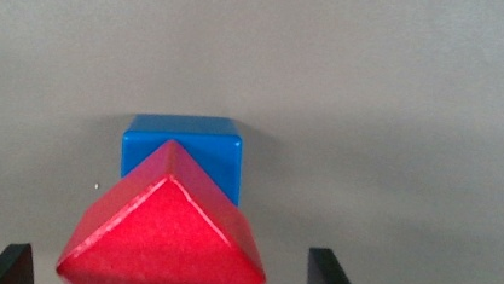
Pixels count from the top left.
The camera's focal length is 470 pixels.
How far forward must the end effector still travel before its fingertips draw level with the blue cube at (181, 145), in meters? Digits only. 0.033
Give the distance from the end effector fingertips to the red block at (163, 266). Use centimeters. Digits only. 1.3
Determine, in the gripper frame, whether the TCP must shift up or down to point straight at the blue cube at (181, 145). up
